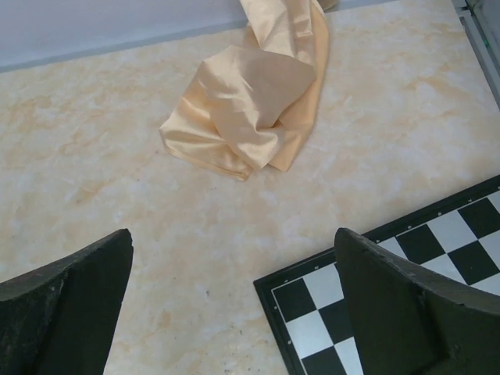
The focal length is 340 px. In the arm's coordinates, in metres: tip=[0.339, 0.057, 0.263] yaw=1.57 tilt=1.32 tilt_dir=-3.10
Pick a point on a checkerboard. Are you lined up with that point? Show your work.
Checkerboard: at (489, 237)
Where the gripper would land if lowered vertically: (275, 303)
Error right in the image ≈ 0.222 m
Error up in the image ≈ 0.058 m
Image right, in the arm's axes = (cos(yaw), sin(yaw)) = (cos(1.57), sin(1.57)) = (0.001, 1.000)
Image up, in the arm's axes = (-sin(yaw), cos(yaw)) = (-1.000, 0.001)
Move = error right × image right + error up × image up = 0.222 × (0.001, 1.000) + 0.058 × (-1.000, 0.001) = (-0.058, 0.222) m
Target = tip + move = (0.339, 0.057) + (-0.058, 0.222) = (0.281, 0.279) m
Length of the move = √((-0.058)² + 0.222²) = 0.229 m
Lined up (within 0.02 m)? 0.229 ≥ 0.02, so no
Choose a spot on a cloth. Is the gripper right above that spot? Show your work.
Cloth: at (236, 128)
Where the gripper would land if lowered vertically: (275, 303)
Error right in the image ≈ -0.034 m
Error up in the image ≈ 0.192 m
Image right, in the arm's axes = (cos(yaw), sin(yaw)) = (cos(1.57), sin(1.57)) = (0.001, 1.000)
Image up, in the arm's axes = (-sin(yaw), cos(yaw)) = (-1.000, 0.001)
Move = error right × image right + error up × image up = -0.034 × (0.001, 1.000) + 0.192 × (-1.000, 0.001) = (-0.192, -0.034) m
Target = tip + move = (0.339, 0.057) + (-0.192, -0.034) = (0.147, 0.023) m
Length of the move = √((-0.192)² + (-0.034)²) = 0.195 m
Lined up (within 0.02 m)? 0.195 ≥ 0.02, so no
